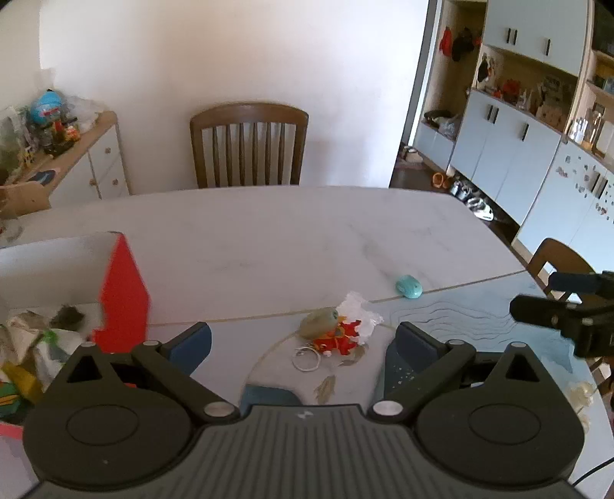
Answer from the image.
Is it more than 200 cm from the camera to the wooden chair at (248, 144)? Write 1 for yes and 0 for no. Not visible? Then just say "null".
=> 0
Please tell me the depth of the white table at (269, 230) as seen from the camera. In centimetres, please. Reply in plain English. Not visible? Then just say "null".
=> The depth is 44.3 cm.
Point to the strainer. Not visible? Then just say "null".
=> null
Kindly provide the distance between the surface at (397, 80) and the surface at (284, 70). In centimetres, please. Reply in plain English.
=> Approximately 49.7 cm.
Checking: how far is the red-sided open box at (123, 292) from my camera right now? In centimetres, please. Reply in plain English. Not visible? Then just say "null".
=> Depth: 23.7 cm.
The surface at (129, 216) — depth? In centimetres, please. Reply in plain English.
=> I'd say 43.9 cm.
